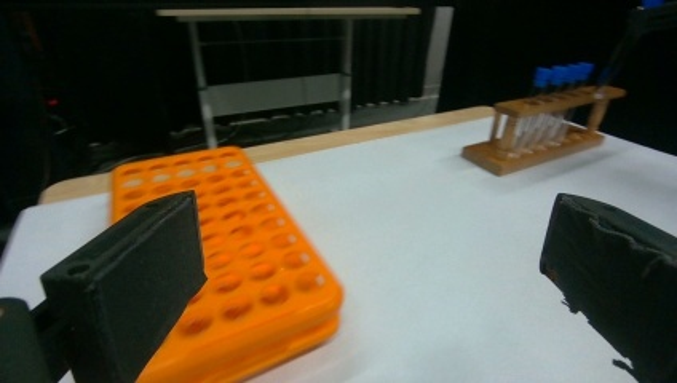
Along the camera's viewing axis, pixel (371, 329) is 241 mm out.
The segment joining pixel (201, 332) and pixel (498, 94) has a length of 1501 mm.
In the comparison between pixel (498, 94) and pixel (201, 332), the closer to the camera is pixel (201, 332).
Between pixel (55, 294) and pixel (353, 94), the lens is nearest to pixel (55, 294).
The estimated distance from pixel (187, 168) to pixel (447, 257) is 259 mm.
